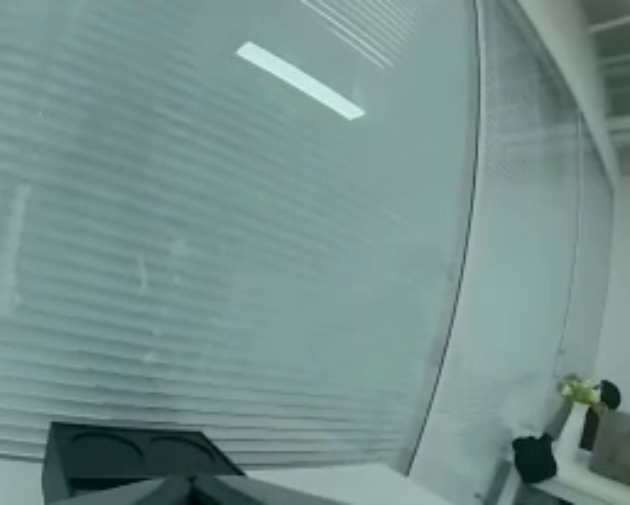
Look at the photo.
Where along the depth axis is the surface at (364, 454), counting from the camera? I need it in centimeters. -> About 73.6 cm.
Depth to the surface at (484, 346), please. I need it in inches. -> About 41.2 in.
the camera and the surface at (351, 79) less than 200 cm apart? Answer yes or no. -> Yes.
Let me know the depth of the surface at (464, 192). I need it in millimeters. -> About 934 mm.
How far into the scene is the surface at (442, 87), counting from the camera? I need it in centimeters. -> About 88.5 cm.
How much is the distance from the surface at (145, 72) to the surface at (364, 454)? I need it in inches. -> About 31.3 in.
